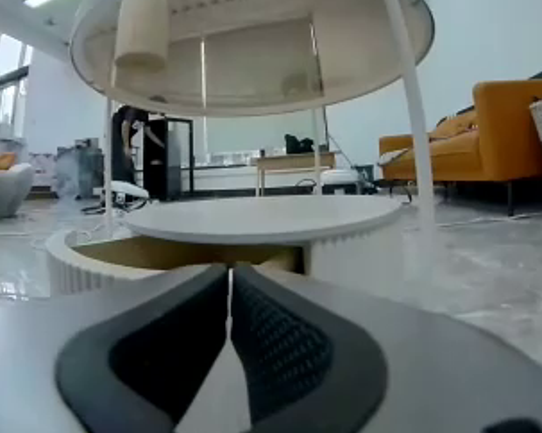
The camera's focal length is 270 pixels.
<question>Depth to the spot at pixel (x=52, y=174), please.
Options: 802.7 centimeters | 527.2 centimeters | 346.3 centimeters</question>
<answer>346.3 centimeters</answer>
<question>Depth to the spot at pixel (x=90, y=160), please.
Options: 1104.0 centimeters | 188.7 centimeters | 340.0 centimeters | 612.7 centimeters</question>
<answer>340.0 centimeters</answer>
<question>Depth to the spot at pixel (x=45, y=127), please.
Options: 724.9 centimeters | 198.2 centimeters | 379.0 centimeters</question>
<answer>379.0 centimeters</answer>
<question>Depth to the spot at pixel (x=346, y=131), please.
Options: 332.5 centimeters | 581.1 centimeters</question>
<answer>332.5 centimeters</answer>
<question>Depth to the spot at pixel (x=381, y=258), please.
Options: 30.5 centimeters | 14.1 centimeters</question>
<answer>30.5 centimeters</answer>
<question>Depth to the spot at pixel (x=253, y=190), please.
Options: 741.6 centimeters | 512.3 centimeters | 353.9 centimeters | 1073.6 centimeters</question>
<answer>353.9 centimeters</answer>
